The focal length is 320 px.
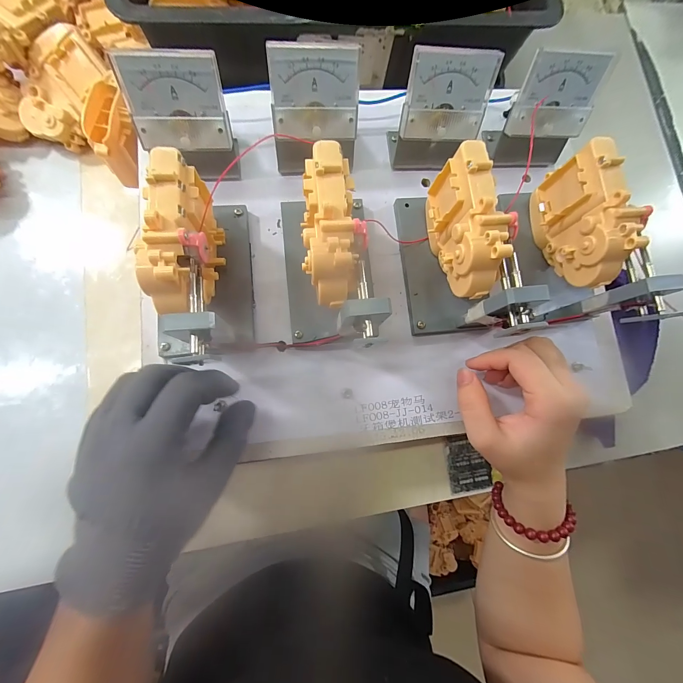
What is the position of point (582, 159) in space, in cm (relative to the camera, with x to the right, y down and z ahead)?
(17.2, -13.0, 22.8)

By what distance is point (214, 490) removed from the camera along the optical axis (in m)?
0.19

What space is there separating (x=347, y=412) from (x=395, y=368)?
5.2cm

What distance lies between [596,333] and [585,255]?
3.72 inches

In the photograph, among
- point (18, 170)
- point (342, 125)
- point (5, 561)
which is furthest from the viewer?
point (18, 170)

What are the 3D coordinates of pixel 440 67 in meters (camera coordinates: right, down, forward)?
(0.072, -0.200, 0.232)

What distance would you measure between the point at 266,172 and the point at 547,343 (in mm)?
266

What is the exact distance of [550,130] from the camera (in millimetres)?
268

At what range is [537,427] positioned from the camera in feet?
0.69

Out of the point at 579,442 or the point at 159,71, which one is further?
the point at 579,442

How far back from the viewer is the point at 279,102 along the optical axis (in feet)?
0.77

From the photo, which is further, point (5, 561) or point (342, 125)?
point (5, 561)

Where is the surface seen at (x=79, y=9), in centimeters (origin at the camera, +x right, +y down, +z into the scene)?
(-27.0, -34.2, 32.9)

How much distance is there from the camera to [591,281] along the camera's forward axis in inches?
9.05

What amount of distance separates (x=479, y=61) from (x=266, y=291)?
231 millimetres

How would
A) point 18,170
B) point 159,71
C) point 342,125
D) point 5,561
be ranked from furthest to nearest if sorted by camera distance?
point 18,170
point 5,561
point 342,125
point 159,71

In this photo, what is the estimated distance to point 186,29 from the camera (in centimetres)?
29.9

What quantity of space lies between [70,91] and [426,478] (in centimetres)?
50.7

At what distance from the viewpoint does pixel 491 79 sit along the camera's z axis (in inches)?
9.49

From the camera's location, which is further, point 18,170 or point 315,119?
point 18,170

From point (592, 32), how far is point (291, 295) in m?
0.56

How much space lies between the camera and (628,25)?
1.437 feet

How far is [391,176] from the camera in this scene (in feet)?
0.95
